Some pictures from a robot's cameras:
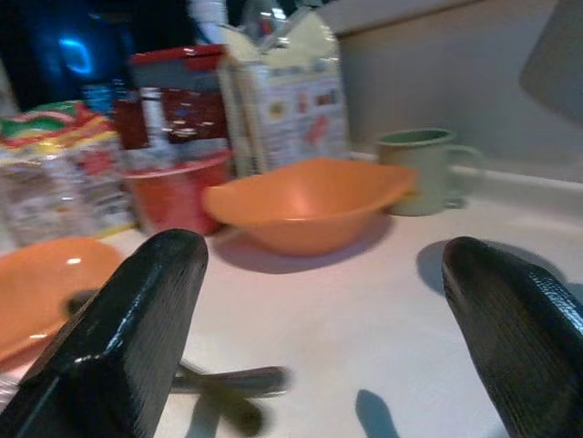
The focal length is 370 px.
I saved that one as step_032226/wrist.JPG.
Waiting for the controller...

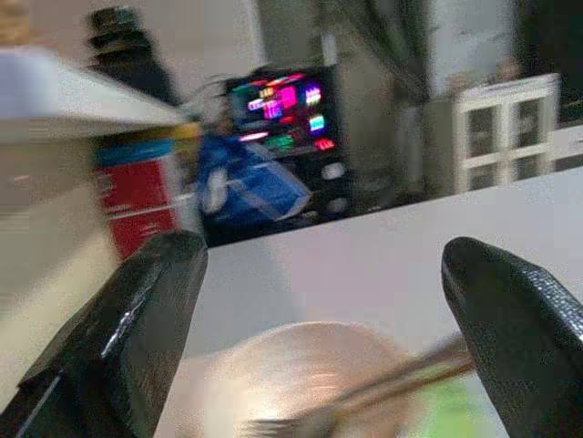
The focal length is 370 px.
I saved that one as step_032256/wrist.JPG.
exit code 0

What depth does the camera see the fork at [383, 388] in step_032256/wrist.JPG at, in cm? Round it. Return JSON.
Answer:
{"value_cm": 24}
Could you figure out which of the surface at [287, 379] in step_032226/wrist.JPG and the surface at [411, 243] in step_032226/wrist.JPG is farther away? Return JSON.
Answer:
{"value": "surface at [411, 243] in step_032226/wrist.JPG"}
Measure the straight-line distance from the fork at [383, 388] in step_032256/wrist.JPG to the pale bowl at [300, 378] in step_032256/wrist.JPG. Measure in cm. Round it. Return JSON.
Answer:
{"value_cm": 9}
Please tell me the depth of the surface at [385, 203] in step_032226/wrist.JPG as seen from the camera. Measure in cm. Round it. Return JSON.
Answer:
{"value_cm": 29}
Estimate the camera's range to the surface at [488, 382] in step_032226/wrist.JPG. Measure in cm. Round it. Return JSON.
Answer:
{"value_cm": 8}
